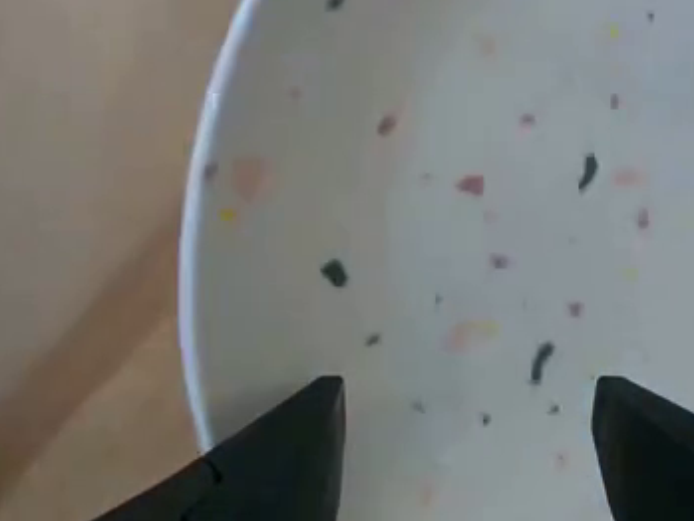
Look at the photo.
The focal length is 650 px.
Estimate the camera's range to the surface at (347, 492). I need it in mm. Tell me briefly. Looks like 132 millimetres.
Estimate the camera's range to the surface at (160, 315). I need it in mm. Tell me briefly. Looks like 121 millimetres.
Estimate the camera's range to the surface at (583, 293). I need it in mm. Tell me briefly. Looks like 161 millimetres.
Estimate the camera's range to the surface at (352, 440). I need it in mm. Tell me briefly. Looks like 133 millimetres.
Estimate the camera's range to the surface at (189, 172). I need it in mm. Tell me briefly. Looks like 125 millimetres.
